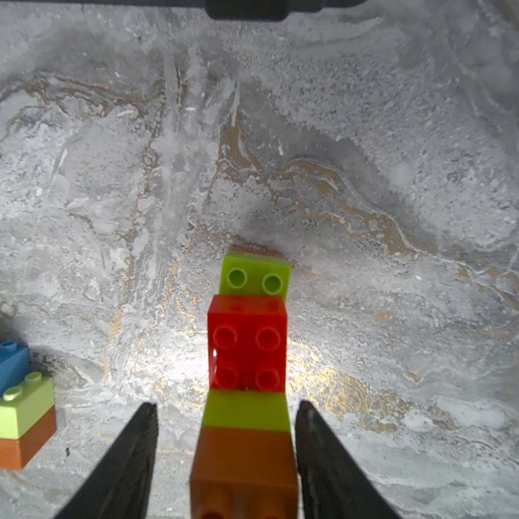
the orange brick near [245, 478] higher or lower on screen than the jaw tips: lower
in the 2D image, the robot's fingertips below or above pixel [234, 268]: below
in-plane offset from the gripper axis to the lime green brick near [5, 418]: 5.1 inches to the left and 2.6 inches down
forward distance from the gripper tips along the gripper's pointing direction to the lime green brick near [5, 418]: 1.8 inches
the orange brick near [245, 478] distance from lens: 3.1 inches
